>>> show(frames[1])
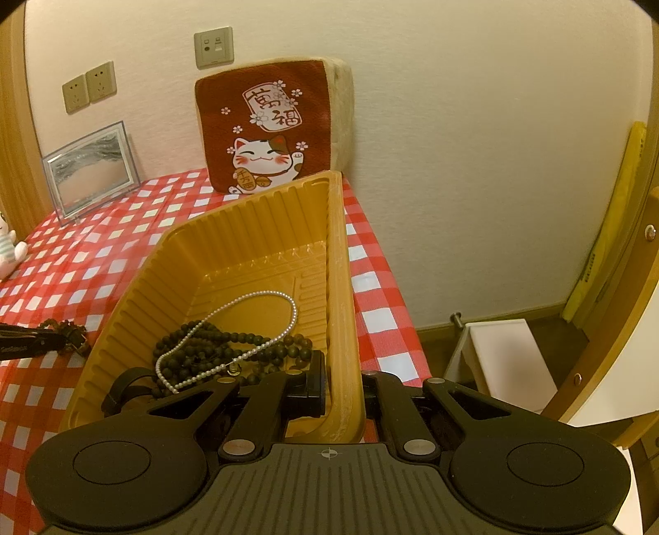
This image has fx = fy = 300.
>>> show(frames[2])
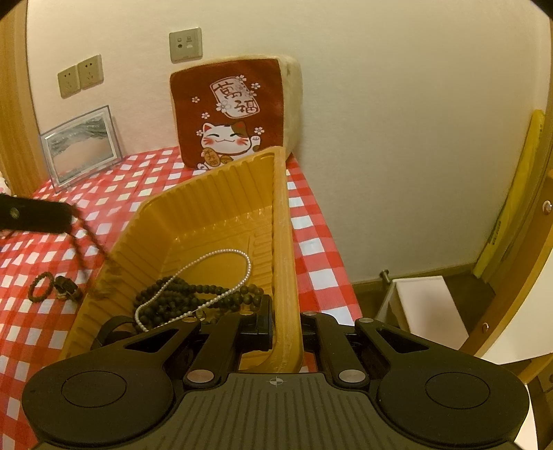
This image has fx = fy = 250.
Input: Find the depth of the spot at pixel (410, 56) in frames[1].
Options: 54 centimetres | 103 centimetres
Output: 54 centimetres
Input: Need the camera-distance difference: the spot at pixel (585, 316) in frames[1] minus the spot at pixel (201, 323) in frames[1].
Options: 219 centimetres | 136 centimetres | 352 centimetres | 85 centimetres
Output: 85 centimetres
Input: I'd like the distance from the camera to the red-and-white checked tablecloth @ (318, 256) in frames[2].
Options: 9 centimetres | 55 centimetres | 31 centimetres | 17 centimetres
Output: 31 centimetres
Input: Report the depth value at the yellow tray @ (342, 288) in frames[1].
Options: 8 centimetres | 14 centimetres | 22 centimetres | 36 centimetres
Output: 14 centimetres
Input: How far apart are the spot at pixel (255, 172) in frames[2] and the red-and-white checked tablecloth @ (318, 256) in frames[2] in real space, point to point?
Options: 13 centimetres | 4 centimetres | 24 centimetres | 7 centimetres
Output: 13 centimetres
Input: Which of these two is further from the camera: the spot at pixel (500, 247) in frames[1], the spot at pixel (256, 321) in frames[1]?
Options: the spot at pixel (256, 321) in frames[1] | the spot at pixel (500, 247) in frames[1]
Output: the spot at pixel (500, 247) in frames[1]
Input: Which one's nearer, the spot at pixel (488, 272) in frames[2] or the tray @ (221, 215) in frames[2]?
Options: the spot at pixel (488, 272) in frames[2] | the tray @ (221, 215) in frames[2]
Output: the tray @ (221, 215) in frames[2]
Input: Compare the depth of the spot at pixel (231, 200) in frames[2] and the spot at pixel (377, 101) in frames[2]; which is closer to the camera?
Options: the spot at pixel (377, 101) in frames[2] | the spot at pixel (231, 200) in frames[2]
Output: the spot at pixel (231, 200) in frames[2]
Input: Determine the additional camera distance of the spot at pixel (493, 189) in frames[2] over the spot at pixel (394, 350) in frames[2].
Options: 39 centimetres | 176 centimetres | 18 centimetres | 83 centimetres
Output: 83 centimetres
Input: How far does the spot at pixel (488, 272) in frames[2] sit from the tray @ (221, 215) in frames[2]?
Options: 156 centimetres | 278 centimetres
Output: 156 centimetres
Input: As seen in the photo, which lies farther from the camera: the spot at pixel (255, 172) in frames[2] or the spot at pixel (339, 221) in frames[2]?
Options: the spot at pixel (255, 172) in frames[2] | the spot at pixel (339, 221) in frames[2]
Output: the spot at pixel (339, 221) in frames[2]
